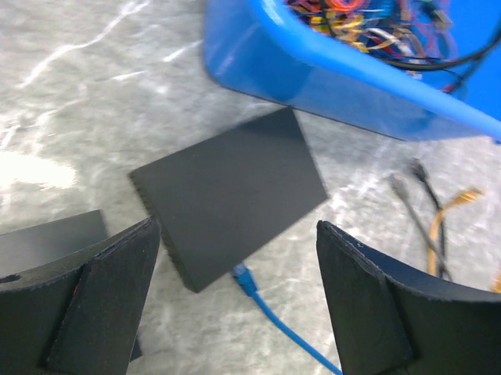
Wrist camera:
Query: Guess how far the blue bin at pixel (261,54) is from the lens.
(A) 0.41 m
(B) 0.86 m
(C) 0.20 m
(D) 0.10 m
Result: C
